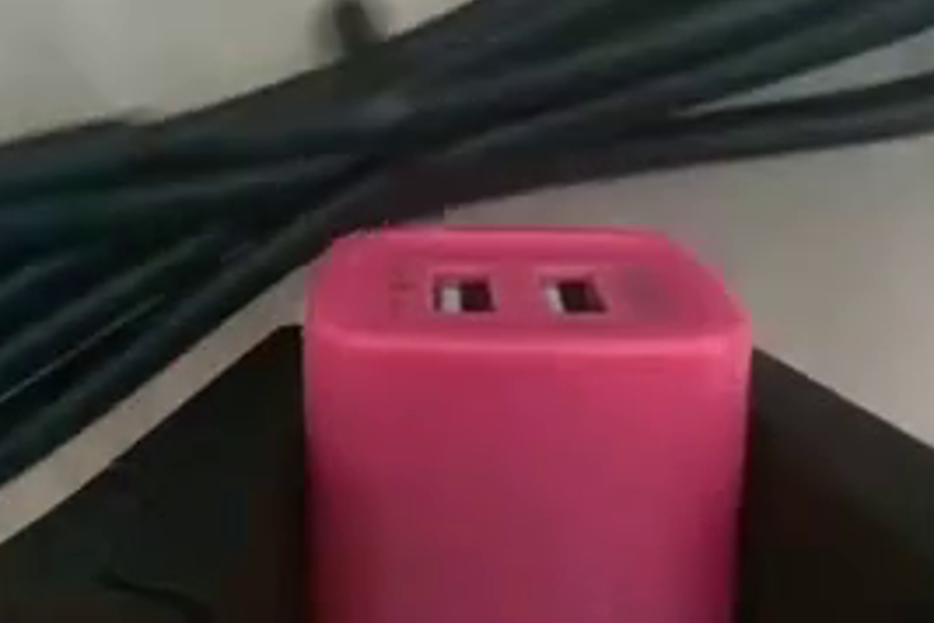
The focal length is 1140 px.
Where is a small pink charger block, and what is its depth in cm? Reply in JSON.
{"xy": [522, 355], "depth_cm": 7.8}
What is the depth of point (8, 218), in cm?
11.1
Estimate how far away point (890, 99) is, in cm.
11.3
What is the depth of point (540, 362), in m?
0.078
